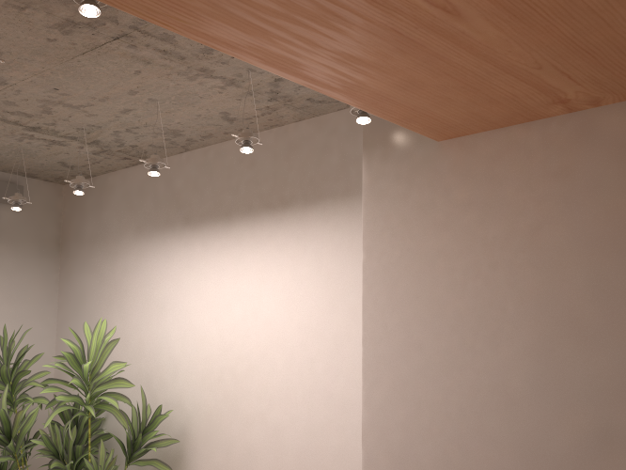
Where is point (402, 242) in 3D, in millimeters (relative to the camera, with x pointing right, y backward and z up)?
(433, -3988, -35)

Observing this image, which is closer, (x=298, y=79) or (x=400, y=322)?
(x=298, y=79)

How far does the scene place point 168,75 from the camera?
4826 mm

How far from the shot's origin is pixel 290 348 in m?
5.35

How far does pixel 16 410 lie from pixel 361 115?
3.88m

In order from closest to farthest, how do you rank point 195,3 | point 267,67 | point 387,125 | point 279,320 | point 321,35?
1. point 195,3
2. point 321,35
3. point 267,67
4. point 387,125
5. point 279,320

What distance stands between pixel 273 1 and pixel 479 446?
2085 millimetres

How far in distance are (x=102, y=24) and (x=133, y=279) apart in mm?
2820

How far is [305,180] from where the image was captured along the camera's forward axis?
548cm

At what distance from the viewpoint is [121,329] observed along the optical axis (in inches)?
260

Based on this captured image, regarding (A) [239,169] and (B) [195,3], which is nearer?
(B) [195,3]

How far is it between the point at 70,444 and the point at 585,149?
395cm

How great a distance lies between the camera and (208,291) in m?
5.97

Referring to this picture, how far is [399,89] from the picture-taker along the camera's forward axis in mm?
3268

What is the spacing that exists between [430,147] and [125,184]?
356 cm

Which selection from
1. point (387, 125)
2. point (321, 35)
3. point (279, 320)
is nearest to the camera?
point (321, 35)

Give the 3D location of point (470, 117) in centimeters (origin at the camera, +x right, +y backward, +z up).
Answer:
(68, -357, 51)

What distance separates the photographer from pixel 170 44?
4392mm

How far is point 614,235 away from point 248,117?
2.89 meters

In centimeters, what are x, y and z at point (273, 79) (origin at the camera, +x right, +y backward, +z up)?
(-23, -485, 90)

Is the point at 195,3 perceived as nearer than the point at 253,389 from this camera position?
Yes

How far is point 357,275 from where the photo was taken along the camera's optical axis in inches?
200

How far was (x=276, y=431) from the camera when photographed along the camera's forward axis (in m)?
5.33
